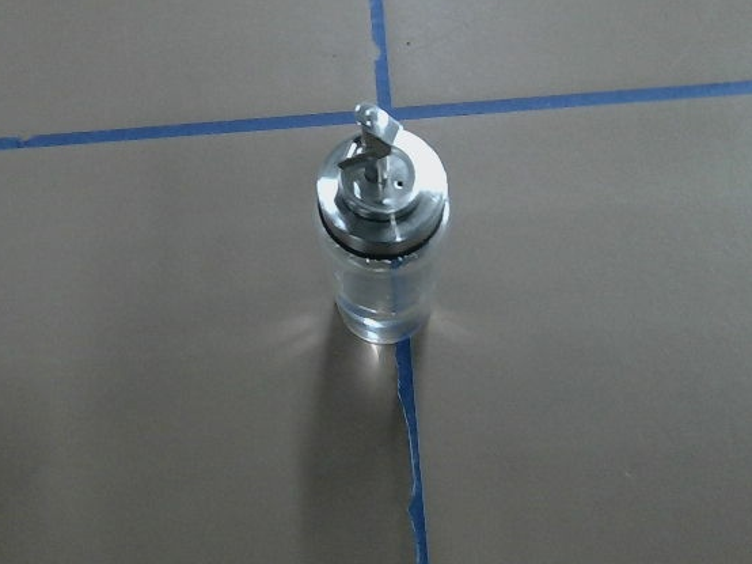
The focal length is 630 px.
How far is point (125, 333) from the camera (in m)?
0.41
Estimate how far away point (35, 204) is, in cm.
43.8
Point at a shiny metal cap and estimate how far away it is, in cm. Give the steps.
Position in the image: (382, 181)
Endpoints: (349, 249), (415, 136)
Size in pixels = √((415 − 349)² + (249 − 136)²) = 131 px
True size ≈ 5.2 cm
Distance = focal length × true size ÷ size in pixels = 630 × 5.2 ÷ 131 = 25.0 cm
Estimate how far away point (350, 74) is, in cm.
45.7
